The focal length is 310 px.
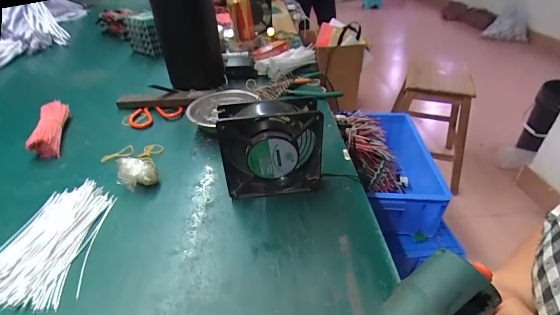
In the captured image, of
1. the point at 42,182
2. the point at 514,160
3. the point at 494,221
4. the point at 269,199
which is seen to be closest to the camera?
the point at 269,199

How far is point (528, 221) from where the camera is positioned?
147.6 centimetres

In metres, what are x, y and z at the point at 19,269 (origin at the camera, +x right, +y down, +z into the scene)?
(-0.267, 0.115, 0.315)

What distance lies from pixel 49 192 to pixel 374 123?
106.5 centimetres

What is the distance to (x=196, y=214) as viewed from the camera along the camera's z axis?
0.383 m

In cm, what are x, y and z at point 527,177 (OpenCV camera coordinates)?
(125.0, 10.2, 155.8)

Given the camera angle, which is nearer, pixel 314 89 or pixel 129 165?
pixel 129 165

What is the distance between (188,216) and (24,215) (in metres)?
0.216

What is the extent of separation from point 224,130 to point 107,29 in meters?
1.080

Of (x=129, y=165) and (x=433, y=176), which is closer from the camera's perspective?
(x=129, y=165)

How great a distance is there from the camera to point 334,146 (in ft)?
1.573

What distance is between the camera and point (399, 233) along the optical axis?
96.2 cm

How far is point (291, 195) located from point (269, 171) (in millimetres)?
50

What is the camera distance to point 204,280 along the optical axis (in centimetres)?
31.0

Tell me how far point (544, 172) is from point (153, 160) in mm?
1765

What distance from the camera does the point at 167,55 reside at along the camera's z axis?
69.9 cm

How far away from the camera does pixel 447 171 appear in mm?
1662

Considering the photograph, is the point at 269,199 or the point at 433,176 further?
the point at 433,176

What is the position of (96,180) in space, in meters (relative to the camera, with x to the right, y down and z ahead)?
(-0.263, 0.033, 0.442)

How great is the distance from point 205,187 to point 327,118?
25.2 centimetres

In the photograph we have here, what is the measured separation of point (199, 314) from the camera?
0.282 m

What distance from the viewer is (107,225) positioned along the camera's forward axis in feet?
1.205

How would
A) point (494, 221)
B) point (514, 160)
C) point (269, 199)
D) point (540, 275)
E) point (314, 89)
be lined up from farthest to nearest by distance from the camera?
1. point (514, 160)
2. point (494, 221)
3. point (314, 89)
4. point (269, 199)
5. point (540, 275)
